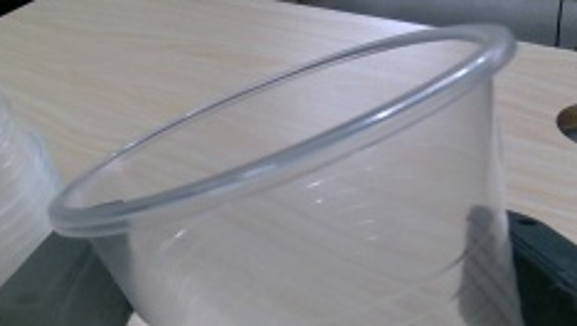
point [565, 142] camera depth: 31.4cm
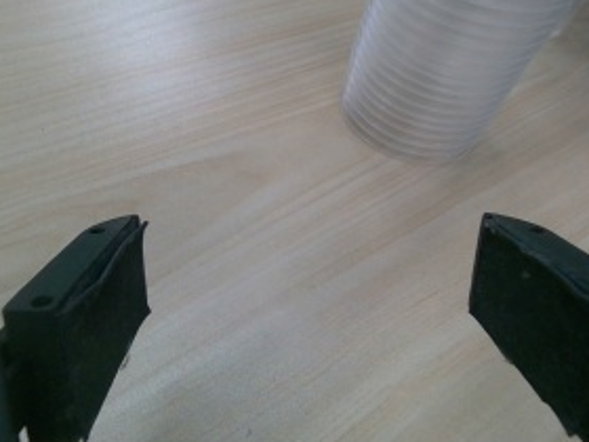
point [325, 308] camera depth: 16.4cm
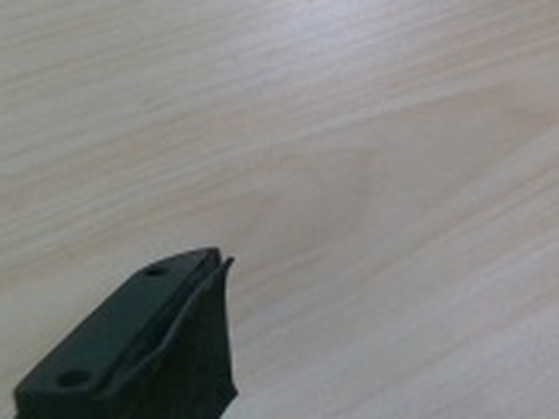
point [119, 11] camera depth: 24.3cm
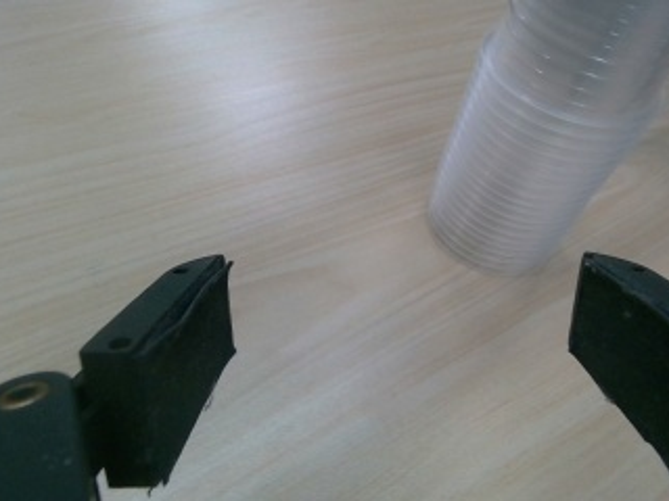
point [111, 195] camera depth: 23.1cm
